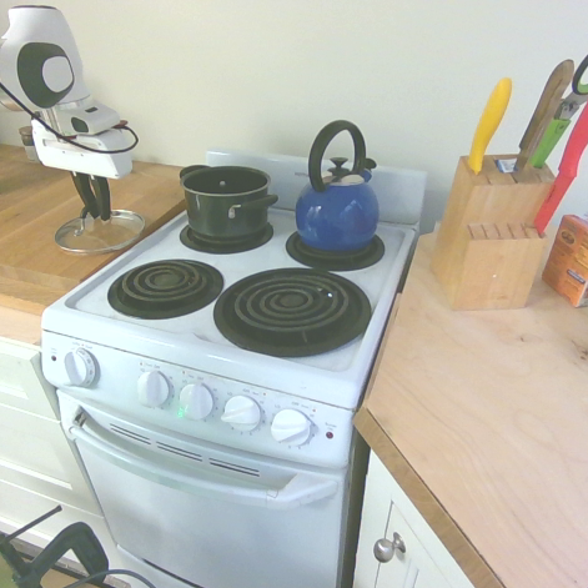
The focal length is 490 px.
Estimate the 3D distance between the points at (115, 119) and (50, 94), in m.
0.119
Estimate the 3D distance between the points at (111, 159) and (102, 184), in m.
0.088
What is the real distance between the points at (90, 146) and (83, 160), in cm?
3.7
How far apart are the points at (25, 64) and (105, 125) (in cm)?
14.5
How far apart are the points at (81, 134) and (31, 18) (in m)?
0.166
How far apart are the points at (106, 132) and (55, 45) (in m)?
0.136
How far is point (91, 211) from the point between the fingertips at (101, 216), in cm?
1.9
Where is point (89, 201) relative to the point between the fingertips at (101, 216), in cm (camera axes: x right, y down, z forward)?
-1.7, -2.5, -1.7
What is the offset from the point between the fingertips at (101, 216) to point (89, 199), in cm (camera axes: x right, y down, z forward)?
-1.6, -2.9, -1.8
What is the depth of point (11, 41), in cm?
65.9
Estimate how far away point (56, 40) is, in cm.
72.1
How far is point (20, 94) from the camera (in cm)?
67.2
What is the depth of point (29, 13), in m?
0.695
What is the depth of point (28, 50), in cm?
65.8
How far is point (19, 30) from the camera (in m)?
0.677
